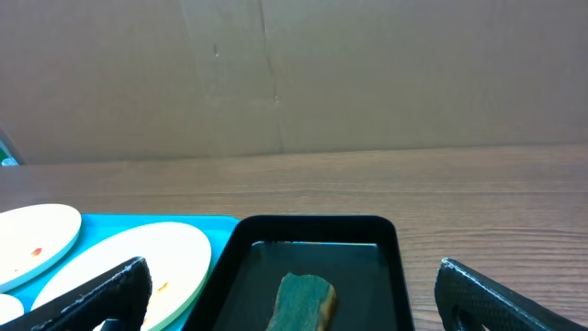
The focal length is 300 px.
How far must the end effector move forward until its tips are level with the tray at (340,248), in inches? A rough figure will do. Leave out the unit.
8
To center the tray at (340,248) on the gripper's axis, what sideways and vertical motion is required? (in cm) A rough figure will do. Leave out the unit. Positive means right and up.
6, -17
